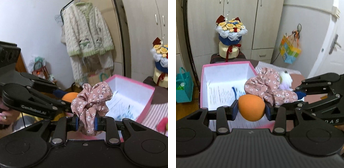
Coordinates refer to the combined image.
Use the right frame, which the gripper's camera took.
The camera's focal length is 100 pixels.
Operator: How far from the open pink box at (201,82) is the teal bag at (182,89)? Roughly is fine.
Robot: 70 centimetres.
Operator: Taking depth into account, what's the distance between the orange sponge egg at (251,107) and the flower bouquet at (230,37)? Roughly is fine.
Robot: 67 centimetres.
Operator: Who's closer to the camera, the flower bouquet at (230,37) or the teal bag at (182,89)?
Robot: The flower bouquet.
Operator: Which is the more faraway one, the orange sponge egg at (251,107) or the open pink box at (201,82)?
Robot: The open pink box.
